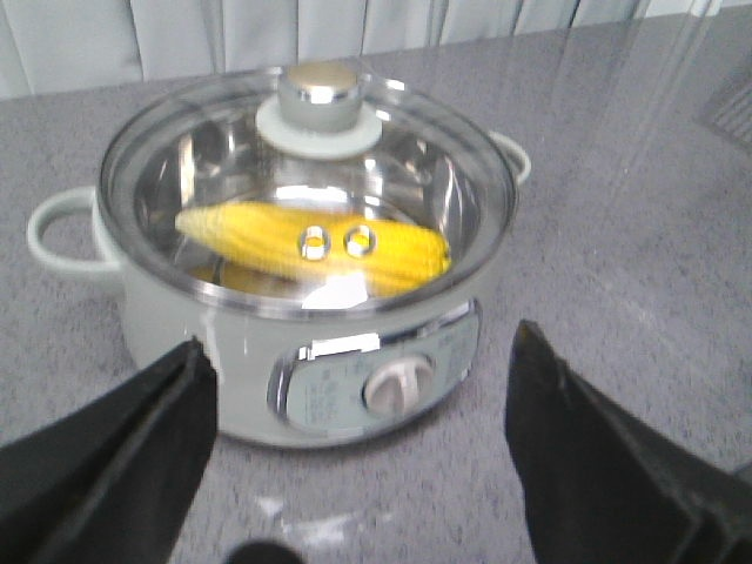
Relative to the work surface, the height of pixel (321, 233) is 92 millimetres.
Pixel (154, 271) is 132 millimetres above the work surface.
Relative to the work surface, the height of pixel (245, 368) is 95 millimetres.
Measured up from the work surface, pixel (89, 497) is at 254 millimetres.
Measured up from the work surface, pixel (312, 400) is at 81 millimetres.
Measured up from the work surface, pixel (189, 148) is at 113 millimetres.
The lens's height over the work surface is 326 millimetres.
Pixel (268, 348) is 112 millimetres above the work surface.
